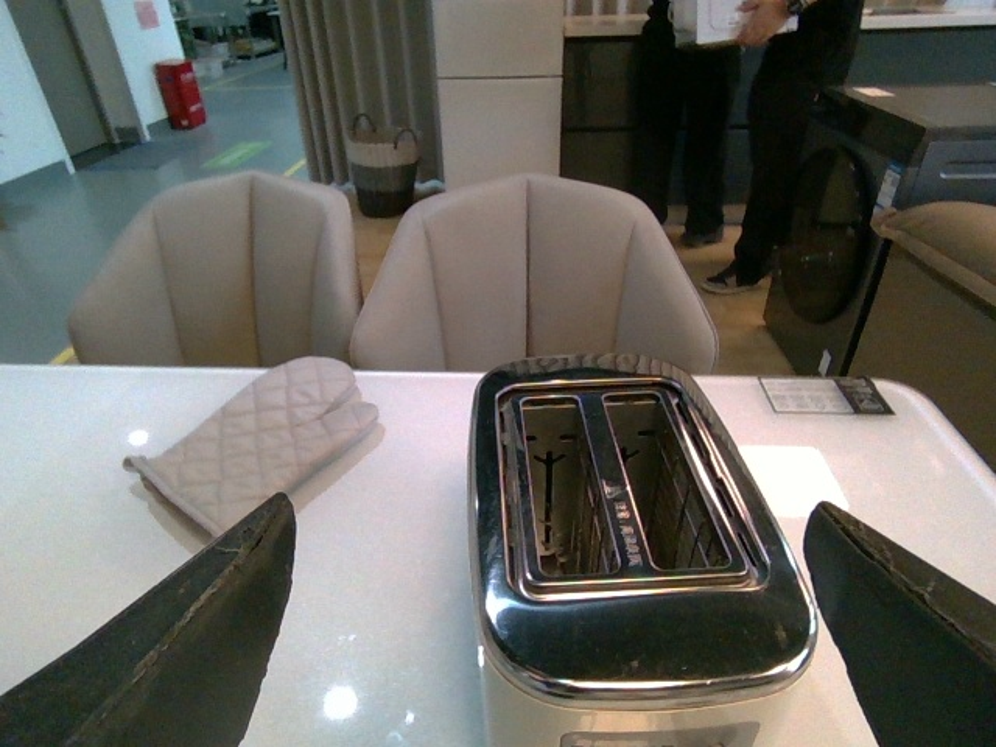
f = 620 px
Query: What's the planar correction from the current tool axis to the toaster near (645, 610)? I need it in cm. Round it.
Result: right 6 cm / down 15 cm
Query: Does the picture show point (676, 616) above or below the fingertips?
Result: below
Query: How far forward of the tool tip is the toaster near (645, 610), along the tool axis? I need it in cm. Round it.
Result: about 11 cm
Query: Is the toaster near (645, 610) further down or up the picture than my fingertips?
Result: down
